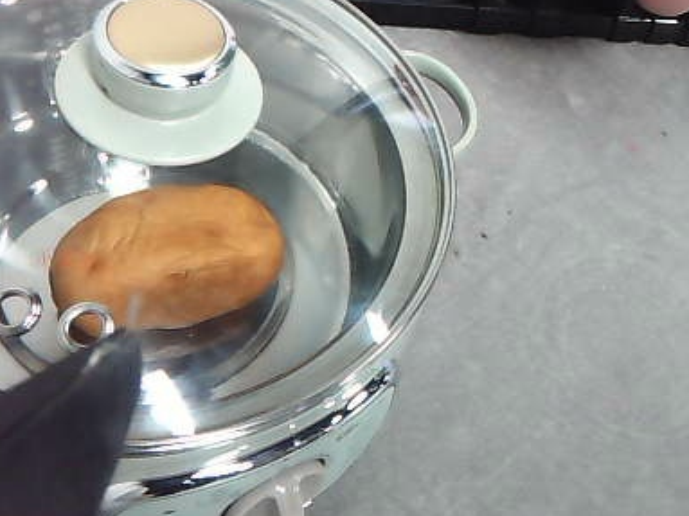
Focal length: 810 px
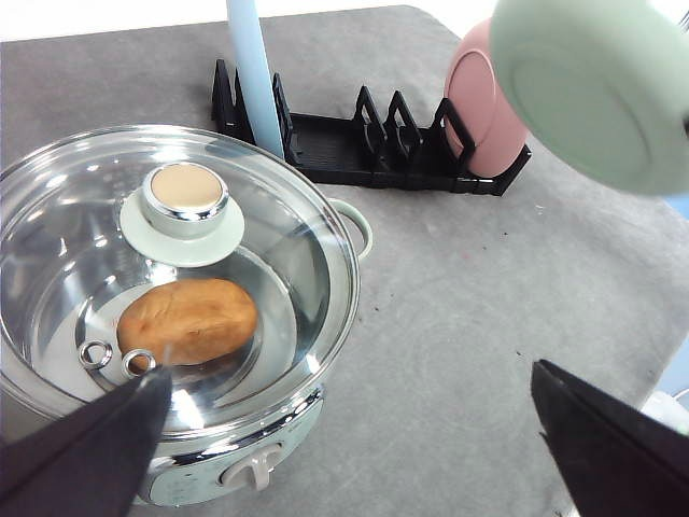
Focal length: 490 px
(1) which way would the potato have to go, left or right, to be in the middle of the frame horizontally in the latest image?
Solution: right
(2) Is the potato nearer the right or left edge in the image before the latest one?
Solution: left
